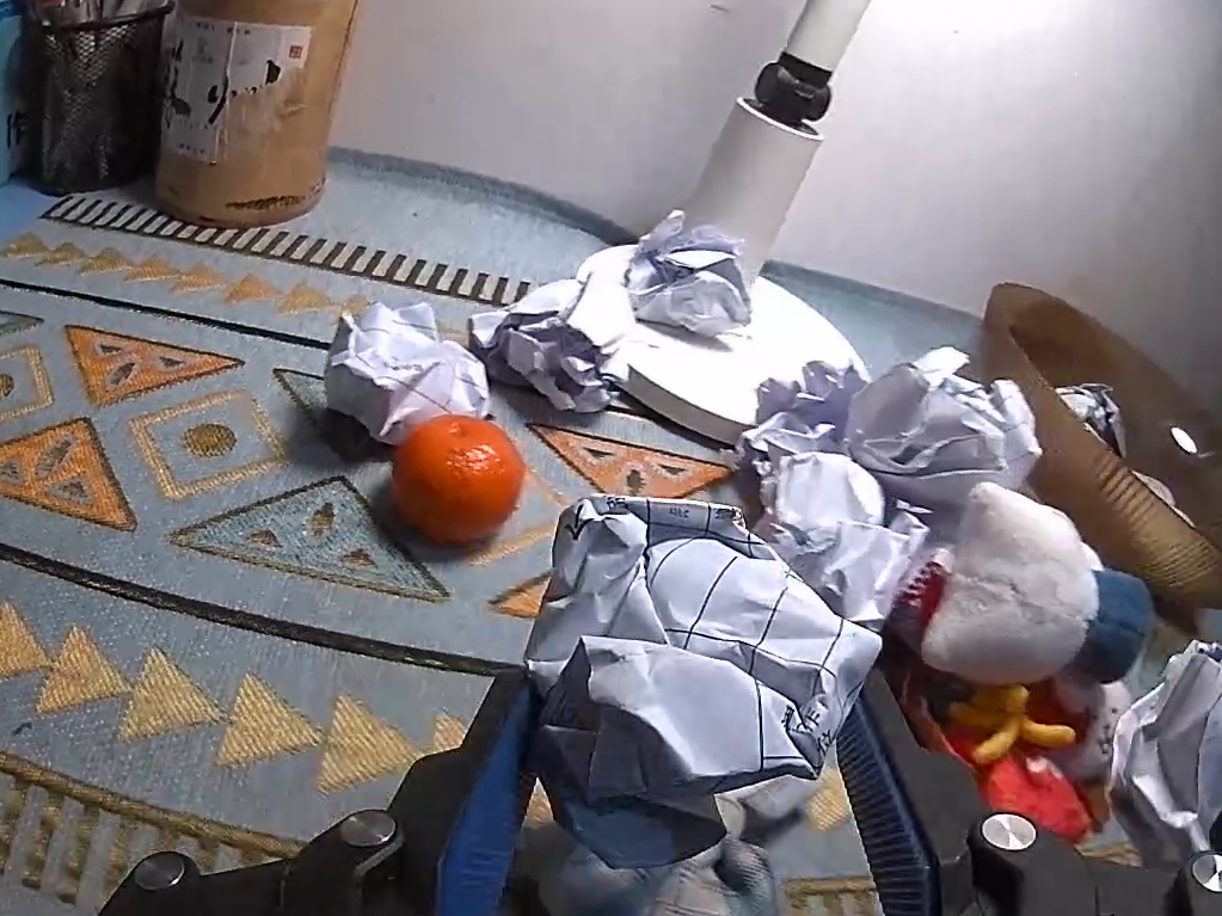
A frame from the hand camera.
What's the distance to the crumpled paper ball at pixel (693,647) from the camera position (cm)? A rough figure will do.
10cm
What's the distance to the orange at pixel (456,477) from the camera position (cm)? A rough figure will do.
20cm
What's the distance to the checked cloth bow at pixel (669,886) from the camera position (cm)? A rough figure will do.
15cm
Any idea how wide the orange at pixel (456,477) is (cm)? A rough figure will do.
4cm
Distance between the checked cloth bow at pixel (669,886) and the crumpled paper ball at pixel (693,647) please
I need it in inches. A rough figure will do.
3in
